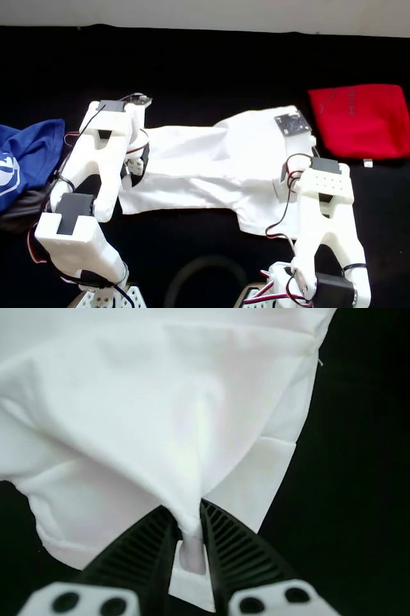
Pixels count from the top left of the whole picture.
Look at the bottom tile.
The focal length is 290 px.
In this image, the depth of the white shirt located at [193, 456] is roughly 13.8 centimeters.
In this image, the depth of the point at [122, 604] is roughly 7.1 centimeters.
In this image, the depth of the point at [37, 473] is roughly 13.9 centimeters.
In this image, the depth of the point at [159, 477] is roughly 13.2 centimeters.
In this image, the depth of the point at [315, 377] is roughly 14.3 centimeters.
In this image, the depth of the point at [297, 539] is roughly 16.8 centimeters.
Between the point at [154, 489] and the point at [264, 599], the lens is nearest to the point at [264, 599].
